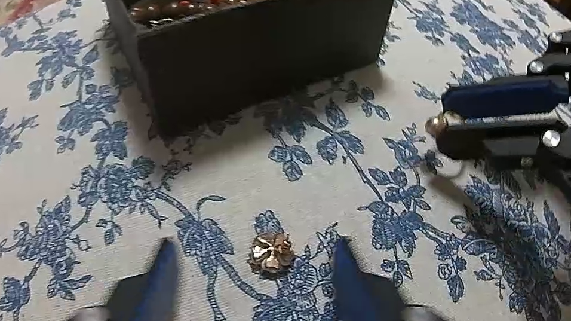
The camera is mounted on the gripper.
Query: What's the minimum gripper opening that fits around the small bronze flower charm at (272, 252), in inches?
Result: around 0.6 in
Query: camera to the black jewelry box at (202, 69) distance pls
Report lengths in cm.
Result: around 14.2 cm
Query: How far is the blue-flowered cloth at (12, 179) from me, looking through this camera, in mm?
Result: around 148 mm
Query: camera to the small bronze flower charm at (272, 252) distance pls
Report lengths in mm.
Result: around 126 mm
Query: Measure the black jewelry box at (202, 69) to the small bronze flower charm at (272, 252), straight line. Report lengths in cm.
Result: around 7.5 cm
